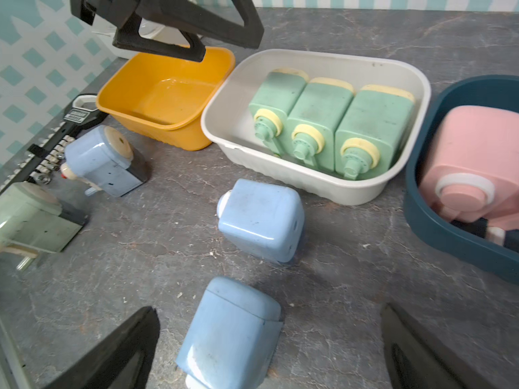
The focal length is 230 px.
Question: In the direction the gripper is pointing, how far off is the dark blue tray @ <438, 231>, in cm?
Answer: 8.6

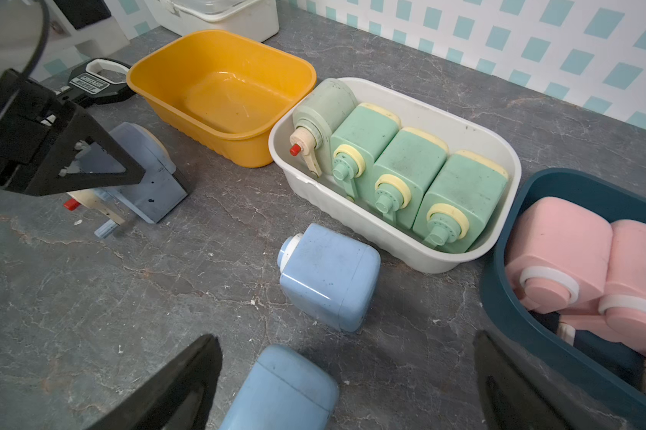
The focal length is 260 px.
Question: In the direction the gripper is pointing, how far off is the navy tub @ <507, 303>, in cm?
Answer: 8.2

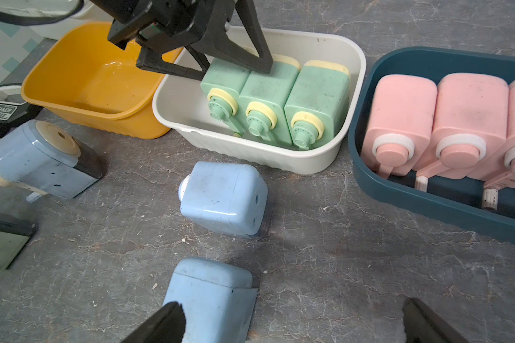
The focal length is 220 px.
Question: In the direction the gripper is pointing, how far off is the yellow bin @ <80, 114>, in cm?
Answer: 24.3

